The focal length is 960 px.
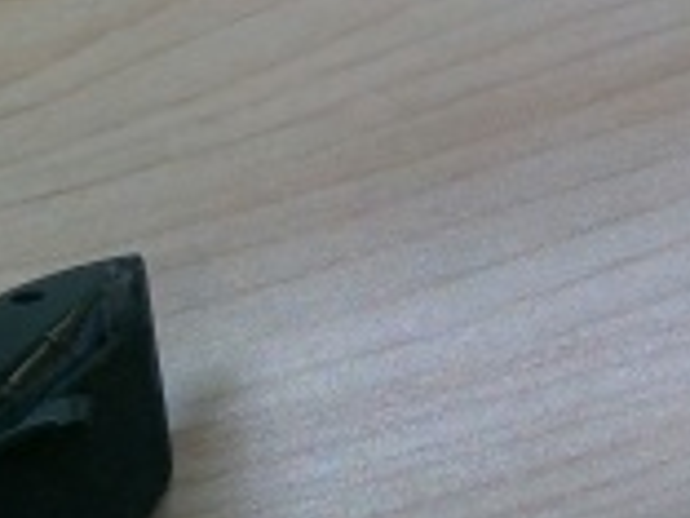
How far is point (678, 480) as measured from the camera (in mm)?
92

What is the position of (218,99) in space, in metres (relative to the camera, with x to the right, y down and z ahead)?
(-0.014, -0.019, 0.121)

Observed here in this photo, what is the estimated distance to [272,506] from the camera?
0.325 ft

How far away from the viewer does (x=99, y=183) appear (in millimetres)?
119

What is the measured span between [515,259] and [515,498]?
2.6 centimetres

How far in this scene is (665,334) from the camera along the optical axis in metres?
0.10

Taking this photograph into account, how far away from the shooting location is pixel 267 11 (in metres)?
0.12

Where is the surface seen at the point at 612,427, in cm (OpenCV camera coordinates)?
(2.7, 1.7, 9.5)

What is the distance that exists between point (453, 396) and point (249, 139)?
0.131ft

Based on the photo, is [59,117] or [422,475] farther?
[59,117]

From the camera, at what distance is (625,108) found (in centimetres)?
11.0

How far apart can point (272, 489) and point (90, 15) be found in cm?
6.6

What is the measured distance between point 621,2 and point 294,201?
47 millimetres

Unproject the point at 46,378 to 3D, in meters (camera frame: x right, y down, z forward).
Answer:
(-0.021, 0.009, 0.075)

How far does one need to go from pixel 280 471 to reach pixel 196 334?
0.02m

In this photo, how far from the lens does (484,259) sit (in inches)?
4.16

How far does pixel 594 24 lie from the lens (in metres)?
0.12

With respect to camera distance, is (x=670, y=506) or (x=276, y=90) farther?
(x=276, y=90)

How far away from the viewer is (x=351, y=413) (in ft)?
0.33

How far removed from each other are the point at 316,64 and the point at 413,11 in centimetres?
1.4
